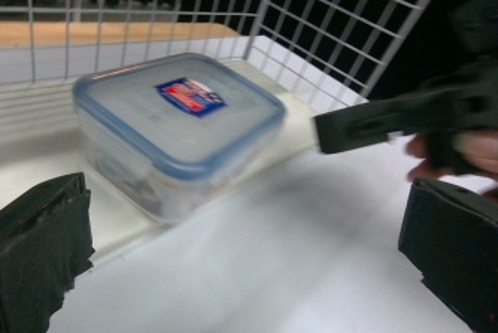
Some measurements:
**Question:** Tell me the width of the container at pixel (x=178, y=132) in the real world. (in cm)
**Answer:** Something like 9.6 cm.

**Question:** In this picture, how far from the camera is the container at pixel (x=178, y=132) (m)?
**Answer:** It's 0.172 m away.

